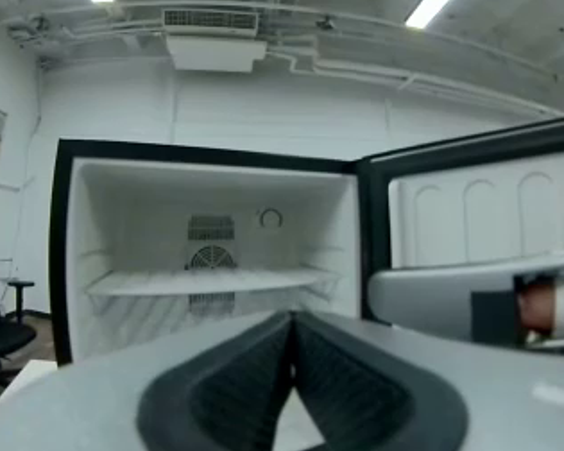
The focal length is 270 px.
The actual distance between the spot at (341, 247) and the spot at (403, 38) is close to 342.8 cm.
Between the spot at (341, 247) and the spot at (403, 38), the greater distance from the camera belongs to the spot at (403, 38).
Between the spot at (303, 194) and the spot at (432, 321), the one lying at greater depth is the spot at (303, 194).
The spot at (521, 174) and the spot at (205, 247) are 49.5 cm apart.
